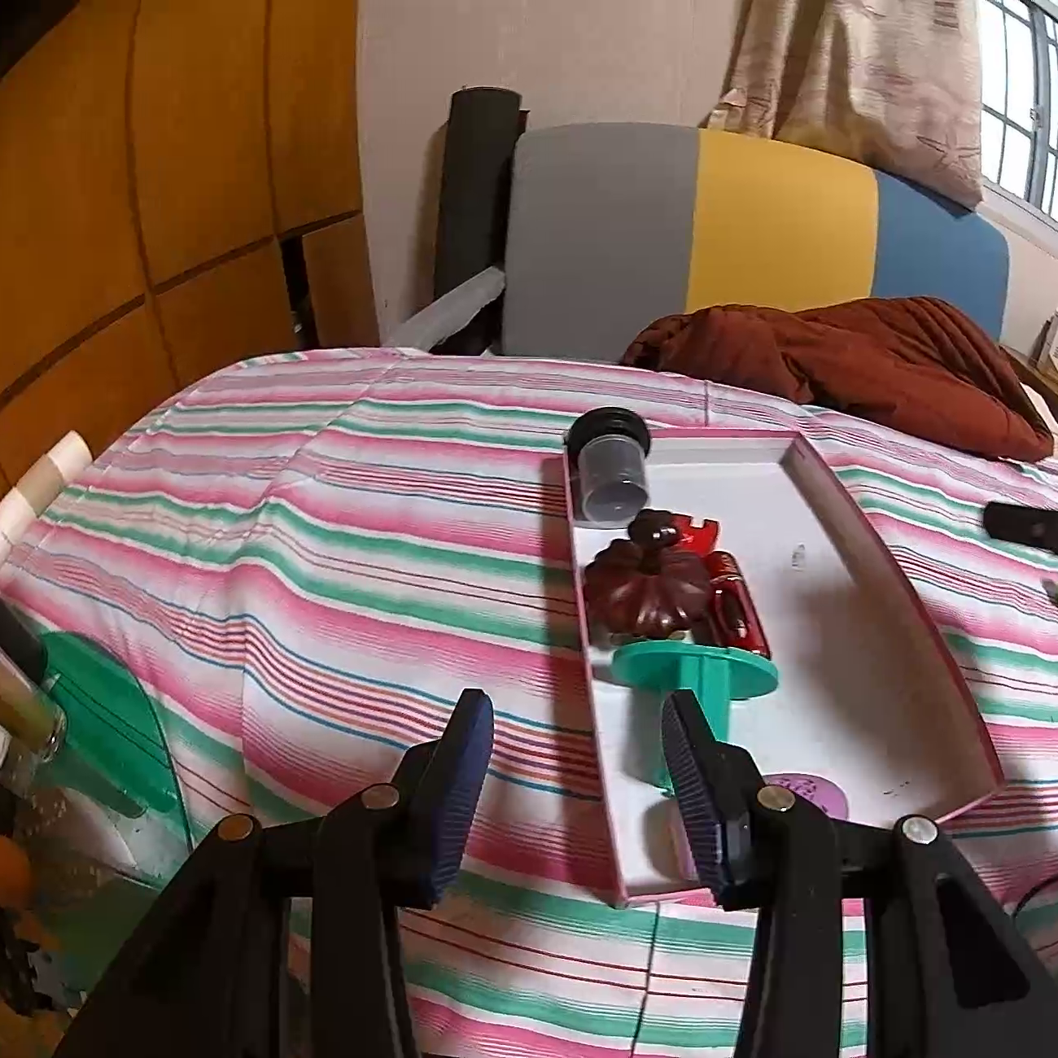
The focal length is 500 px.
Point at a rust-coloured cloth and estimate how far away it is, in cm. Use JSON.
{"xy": [920, 380], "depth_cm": 43.2}
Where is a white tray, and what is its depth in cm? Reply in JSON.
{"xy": [874, 710], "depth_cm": 21.9}
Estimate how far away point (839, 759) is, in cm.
20.2
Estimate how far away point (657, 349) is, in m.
0.72
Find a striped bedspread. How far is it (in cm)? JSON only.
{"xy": [318, 545], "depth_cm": 30.9}
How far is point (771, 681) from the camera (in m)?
0.21
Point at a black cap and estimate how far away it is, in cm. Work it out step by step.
Position in the image: (594, 424)
Edges: (566, 435), (647, 429)
Size in the image = sqrt((647 - 566)**2 + (435 - 429)**2) = 81 px
True size ~ 5.3 cm
Distance from the camera = focal length * true size / size in the image = 500 * 5.3 / 81 = 32.7 cm
